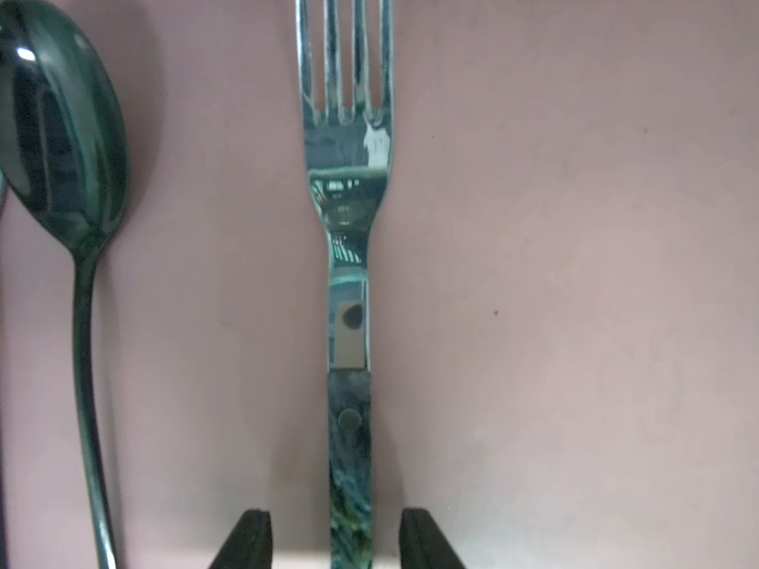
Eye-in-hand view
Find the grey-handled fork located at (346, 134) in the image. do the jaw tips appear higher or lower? lower
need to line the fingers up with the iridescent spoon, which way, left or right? left
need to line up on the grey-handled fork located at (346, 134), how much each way right by 0.003m and up by 0.087m
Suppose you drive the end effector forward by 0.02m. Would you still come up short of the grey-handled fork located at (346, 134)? yes
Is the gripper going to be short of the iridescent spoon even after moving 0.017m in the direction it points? yes
